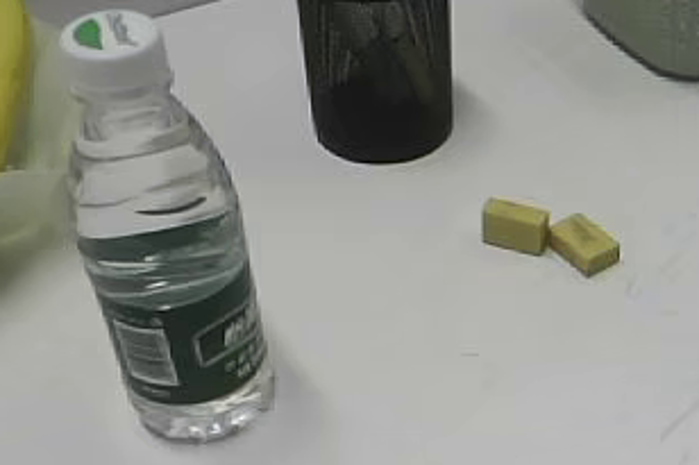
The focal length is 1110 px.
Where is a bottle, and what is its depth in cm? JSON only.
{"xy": [159, 221], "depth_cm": 38.3}
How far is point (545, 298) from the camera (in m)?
0.53
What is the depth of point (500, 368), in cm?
49.4
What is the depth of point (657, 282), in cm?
53.6
